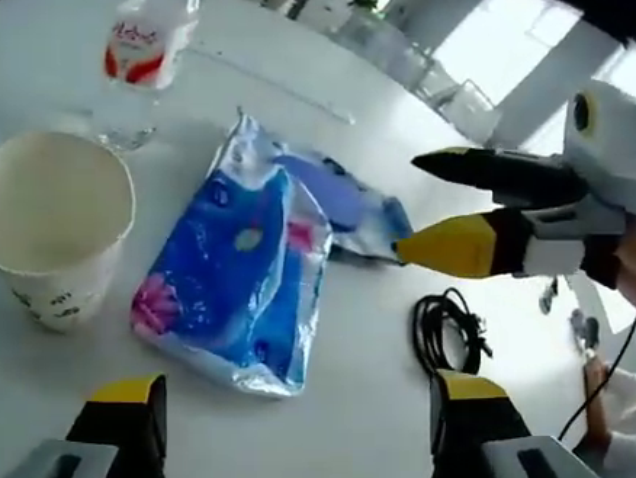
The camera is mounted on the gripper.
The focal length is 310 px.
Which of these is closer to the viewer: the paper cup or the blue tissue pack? the paper cup
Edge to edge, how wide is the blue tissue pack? about 0.107 meters
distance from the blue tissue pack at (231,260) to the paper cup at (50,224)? about 0.106 meters
